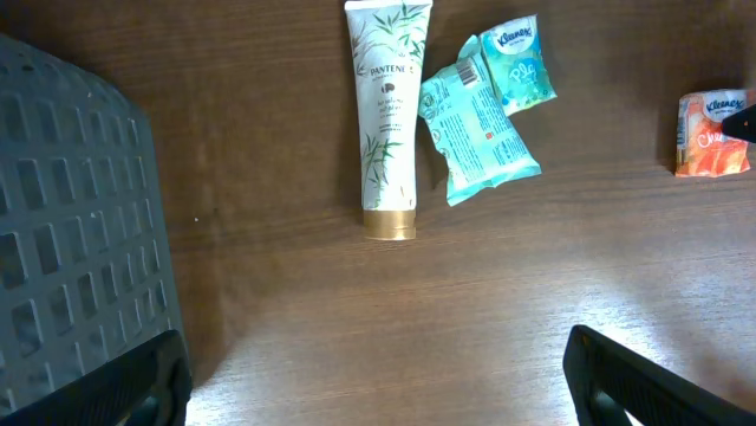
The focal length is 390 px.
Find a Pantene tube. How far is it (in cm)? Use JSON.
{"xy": [386, 21], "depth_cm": 32.9}
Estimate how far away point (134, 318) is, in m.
0.292
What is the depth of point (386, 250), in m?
0.383
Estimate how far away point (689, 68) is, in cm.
35.7
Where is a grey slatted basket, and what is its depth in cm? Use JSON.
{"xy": [88, 288], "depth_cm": 24.2}
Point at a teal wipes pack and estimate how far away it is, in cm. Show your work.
Location: (478, 143)
Endpoints: (440, 72), (494, 186)
Span in pixels = √((494 − 440)² + (186 − 72)²) = 126 px
True span ≈ 11.0 cm
Distance from the camera = focal length × true span / span in pixels = 390 × 11.0 / 126 = 34.0 cm
